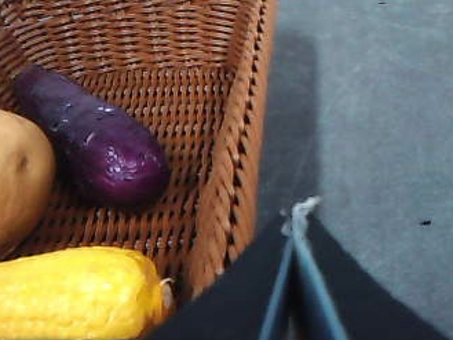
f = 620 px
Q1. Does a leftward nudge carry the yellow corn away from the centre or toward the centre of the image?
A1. Away from the centre.

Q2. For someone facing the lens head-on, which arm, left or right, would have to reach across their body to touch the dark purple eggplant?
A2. Left.

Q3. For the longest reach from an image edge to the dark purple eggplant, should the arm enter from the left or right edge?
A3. Right.

